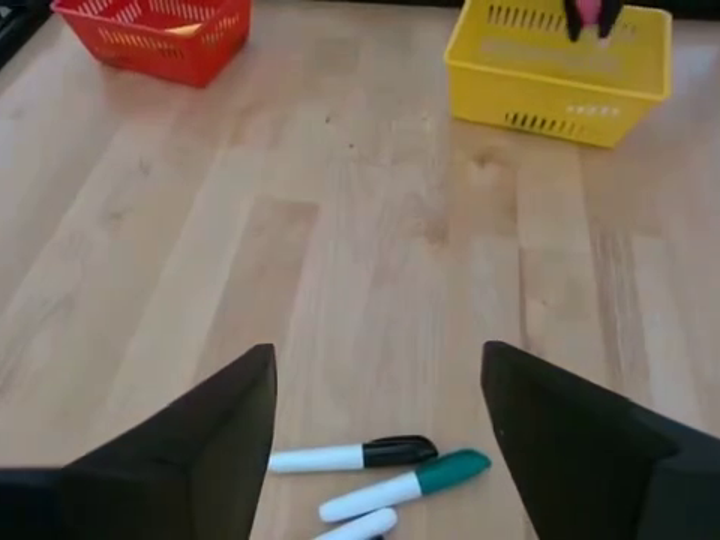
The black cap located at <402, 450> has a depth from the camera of 25.1cm.
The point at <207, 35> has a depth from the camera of 40.7cm.
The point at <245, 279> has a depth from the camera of 31.8cm.
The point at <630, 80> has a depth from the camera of 39.2cm.
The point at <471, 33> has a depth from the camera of 41.2cm.
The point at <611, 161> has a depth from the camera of 38.0cm.
